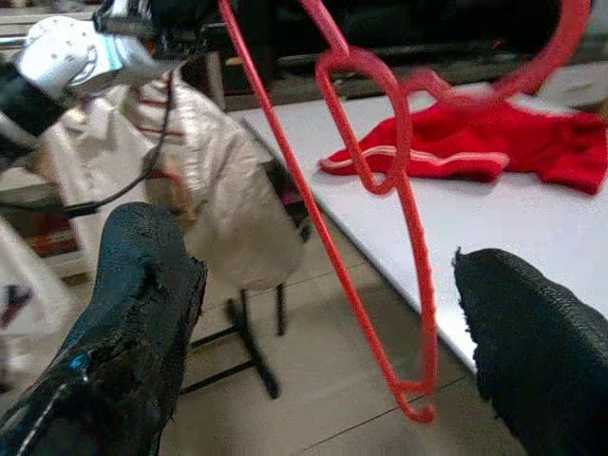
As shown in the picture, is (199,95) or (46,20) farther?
(199,95)

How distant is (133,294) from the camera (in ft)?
0.216

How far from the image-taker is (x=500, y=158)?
0.561 metres

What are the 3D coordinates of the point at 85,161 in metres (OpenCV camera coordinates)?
(-0.374, -0.107, 0.662)

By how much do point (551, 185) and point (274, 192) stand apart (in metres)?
0.497

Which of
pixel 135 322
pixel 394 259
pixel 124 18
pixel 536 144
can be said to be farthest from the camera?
pixel 536 144

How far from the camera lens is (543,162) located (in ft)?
1.916

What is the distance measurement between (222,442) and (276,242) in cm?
50.1

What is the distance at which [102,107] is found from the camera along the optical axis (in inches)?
24.67

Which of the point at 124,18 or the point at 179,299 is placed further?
the point at 124,18

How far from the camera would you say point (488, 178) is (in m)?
0.562

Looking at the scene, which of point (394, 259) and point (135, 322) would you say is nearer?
point (135, 322)

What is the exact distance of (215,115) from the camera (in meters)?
0.703

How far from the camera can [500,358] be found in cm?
7.8

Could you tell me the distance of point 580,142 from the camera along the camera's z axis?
60.9cm

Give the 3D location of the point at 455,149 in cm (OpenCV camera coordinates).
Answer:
(23.2, -11.5, 59.4)

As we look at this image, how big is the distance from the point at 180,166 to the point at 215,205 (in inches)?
4.15

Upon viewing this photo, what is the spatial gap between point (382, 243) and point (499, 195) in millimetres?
220

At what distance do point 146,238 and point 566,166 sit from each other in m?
0.663

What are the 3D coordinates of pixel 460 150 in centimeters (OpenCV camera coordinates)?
(23.7, -11.2, 59.0)

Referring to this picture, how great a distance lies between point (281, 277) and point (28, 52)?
0.674 meters

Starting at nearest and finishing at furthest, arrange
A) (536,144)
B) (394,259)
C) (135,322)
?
1. (135,322)
2. (394,259)
3. (536,144)

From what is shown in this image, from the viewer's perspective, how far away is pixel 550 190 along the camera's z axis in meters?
0.549
